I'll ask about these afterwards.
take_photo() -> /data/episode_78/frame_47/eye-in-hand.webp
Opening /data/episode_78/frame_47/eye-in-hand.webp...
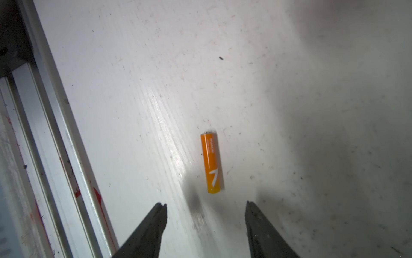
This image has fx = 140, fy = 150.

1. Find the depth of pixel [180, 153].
12 centimeters
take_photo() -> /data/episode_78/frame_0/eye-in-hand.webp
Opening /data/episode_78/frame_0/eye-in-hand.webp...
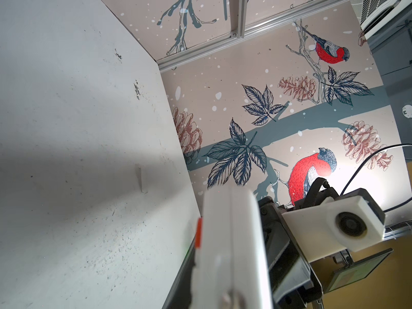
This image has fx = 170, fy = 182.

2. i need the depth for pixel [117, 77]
46 centimeters
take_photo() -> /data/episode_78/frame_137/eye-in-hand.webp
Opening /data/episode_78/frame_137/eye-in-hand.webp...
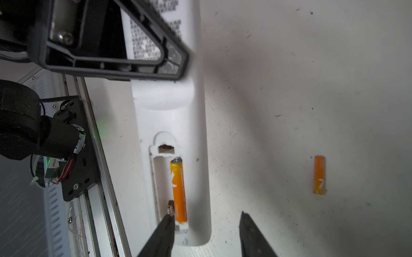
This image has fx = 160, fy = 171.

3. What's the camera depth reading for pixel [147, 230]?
23 centimeters
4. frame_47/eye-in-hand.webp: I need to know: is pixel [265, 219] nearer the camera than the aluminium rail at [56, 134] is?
Yes
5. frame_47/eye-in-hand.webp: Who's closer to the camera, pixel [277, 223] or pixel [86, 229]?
Pixel [277, 223]
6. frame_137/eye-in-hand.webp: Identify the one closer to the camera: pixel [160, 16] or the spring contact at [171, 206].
Pixel [160, 16]
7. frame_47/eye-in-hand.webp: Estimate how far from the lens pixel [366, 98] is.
10 centimeters
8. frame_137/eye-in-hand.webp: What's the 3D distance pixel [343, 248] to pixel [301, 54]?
25 centimeters
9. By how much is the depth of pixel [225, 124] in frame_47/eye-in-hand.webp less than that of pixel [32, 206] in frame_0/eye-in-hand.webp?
9 centimeters
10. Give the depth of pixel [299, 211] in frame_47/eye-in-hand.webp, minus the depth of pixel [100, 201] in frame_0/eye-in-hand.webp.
-19 centimeters
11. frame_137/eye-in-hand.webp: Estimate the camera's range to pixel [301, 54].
26 centimeters
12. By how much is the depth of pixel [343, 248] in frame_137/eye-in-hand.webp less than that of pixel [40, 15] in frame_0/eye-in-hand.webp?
12 centimeters
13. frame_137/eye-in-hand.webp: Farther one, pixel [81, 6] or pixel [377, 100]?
Pixel [377, 100]
